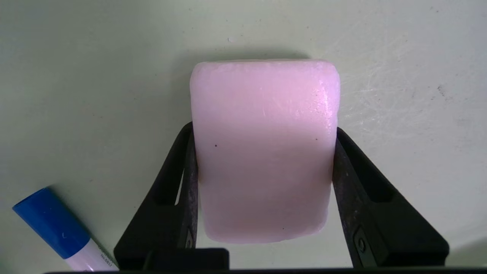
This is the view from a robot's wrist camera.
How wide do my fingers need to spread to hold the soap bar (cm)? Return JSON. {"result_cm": 6.4}
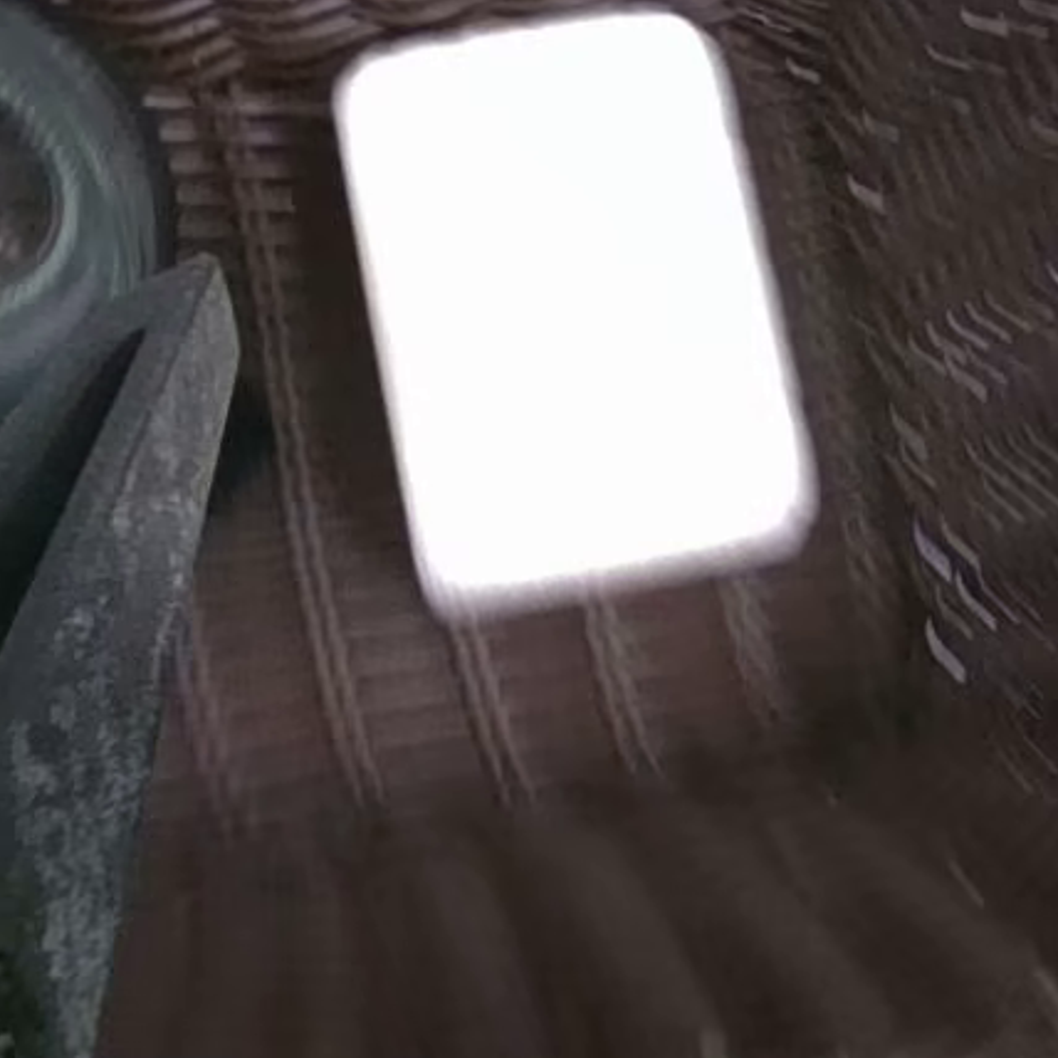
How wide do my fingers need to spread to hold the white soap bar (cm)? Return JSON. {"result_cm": 7.0}
